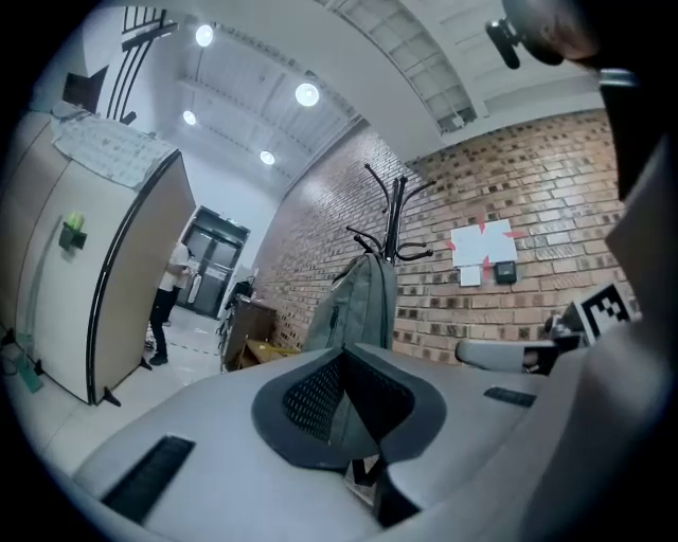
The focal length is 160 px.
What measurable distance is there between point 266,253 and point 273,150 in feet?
10.604

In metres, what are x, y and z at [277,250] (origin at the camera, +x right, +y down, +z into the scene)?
(-1.214, -0.396, 2.932)

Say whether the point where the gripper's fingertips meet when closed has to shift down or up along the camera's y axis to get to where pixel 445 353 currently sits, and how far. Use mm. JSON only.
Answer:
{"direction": "down", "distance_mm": 281}

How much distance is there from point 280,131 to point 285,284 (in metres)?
4.218

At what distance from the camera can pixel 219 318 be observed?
3.715 meters

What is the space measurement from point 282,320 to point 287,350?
644mm

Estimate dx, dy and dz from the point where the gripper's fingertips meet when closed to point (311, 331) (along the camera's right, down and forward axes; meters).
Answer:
(-0.071, 0.083, 0.229)

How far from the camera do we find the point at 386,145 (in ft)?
4.893

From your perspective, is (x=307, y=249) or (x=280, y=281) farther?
(x=280, y=281)

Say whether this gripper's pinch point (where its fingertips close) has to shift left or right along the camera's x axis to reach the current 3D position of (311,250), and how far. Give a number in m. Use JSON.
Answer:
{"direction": "left", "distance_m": 0.330}

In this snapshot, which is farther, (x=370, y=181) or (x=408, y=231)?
(x=370, y=181)

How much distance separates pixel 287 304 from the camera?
174.6 cm

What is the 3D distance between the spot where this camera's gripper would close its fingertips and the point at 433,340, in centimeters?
66.7

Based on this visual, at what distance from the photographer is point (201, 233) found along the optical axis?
3.479 meters

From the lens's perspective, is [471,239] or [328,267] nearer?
[471,239]

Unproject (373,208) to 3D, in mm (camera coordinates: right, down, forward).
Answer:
(272, -518, 1245)

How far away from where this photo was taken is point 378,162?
4.811 ft

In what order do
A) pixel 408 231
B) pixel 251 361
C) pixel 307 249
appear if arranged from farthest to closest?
pixel 307 249, pixel 251 361, pixel 408 231

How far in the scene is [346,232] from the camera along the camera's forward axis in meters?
1.395

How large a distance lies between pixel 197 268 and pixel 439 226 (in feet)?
16.781

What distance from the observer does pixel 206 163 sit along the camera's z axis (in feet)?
10.815

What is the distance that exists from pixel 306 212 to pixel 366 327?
252.5 cm

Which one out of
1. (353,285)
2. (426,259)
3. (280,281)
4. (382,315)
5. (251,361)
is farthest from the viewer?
(280,281)

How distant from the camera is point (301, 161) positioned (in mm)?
4265

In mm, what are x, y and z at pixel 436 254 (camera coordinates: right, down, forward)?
(483, -82, 725)

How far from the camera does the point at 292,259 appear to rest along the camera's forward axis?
2118 millimetres

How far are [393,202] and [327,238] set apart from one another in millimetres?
1130
